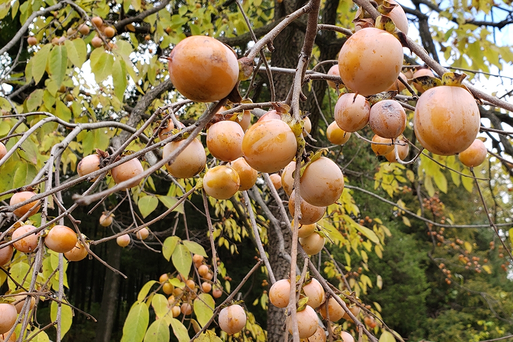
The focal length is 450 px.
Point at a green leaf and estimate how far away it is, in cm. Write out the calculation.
Location: (58, 63)
Endpoints: (57, 86), (59, 45)
Size in the image = sqrt((59 - 57)^2 + (86 - 45)^2) = 41 px
True size ≈ 6.8 cm
Depth = focal length * true size / size in the image = 450 * 6.8 / 41 = 74.6 cm
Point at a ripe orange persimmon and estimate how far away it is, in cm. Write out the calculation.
Location: (203, 69)
Endpoints: (171, 53), (235, 84)
Size in the image = sqrt((235 - 171)^2 + (84 - 53)^2) = 71 px
True size ≈ 4.2 cm
Depth = focal length * true size / size in the image = 450 * 4.2 / 71 = 26.6 cm
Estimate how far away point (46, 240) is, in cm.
43.3
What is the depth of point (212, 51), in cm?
26.9
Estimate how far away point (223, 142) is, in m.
0.335
